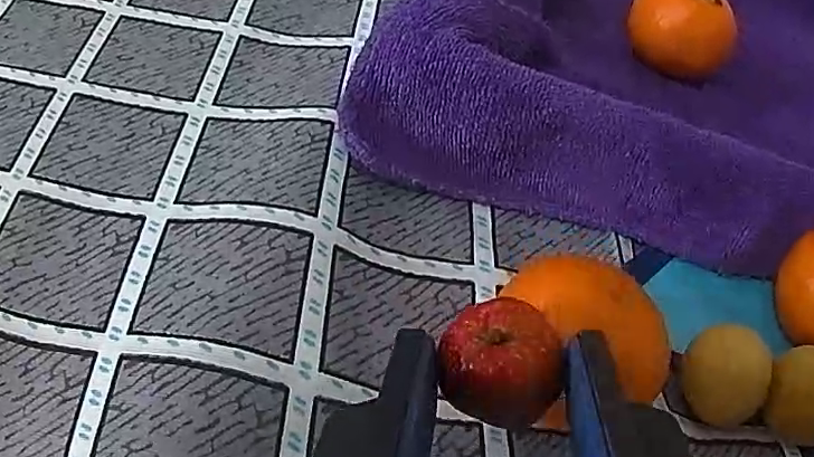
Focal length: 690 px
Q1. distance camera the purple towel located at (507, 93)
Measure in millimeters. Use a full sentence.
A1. The purple towel located at (507, 93) sits 174 millimeters from the camera.

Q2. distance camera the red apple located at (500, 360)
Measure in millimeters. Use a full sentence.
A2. The red apple located at (500, 360) sits 117 millimeters from the camera.

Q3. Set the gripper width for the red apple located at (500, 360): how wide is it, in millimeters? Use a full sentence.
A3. The red apple located at (500, 360) has a width of 23 millimeters.

